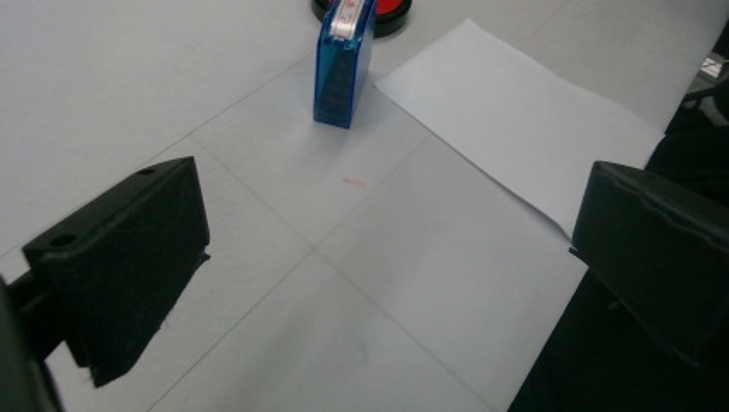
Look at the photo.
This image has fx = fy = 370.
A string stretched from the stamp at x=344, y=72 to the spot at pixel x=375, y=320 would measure 11.4 cm.
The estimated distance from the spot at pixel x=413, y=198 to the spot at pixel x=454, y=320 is 6.3 cm.
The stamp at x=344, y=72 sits 17.6 cm from the camera.
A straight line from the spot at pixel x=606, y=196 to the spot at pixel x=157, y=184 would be 9.3 cm long.
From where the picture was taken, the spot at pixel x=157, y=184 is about 7.2 cm away.
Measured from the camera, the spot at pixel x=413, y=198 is 19.4 cm away.
